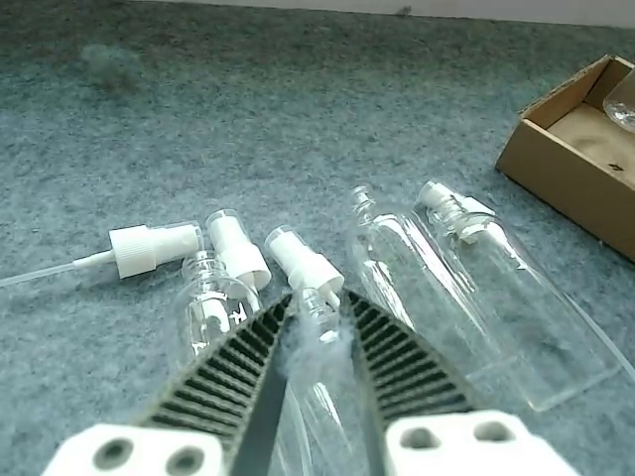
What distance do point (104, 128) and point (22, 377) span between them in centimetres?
16.0

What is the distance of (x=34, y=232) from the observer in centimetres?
22.6

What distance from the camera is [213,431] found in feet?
0.270

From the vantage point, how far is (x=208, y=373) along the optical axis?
0.097 meters

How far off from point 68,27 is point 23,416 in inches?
11.78

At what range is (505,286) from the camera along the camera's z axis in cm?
24.8

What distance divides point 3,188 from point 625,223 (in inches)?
13.84

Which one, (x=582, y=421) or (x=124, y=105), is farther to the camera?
(x=124, y=105)

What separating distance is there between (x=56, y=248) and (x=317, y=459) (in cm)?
15.9

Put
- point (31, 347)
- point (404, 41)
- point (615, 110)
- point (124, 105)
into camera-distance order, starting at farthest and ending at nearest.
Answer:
point (404, 41)
point (615, 110)
point (124, 105)
point (31, 347)

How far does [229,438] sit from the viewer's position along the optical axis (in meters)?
0.079

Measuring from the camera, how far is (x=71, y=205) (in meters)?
0.240

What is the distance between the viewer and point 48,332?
19.5 centimetres

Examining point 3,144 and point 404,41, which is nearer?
point 3,144

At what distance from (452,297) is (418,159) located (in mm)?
110

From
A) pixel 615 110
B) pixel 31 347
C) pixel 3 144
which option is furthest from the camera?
pixel 615 110

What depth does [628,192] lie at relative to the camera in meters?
0.255

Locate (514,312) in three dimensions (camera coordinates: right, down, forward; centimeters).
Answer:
(10.4, 4.1, 23.8)

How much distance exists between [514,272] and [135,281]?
8.00 inches

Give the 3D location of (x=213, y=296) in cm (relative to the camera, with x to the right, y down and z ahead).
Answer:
(-4.3, 2.5, 18.4)

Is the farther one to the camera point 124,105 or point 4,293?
point 124,105

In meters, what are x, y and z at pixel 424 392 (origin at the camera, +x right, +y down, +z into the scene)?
(0.022, 0.032, 0.091)

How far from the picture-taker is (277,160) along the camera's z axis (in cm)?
28.6
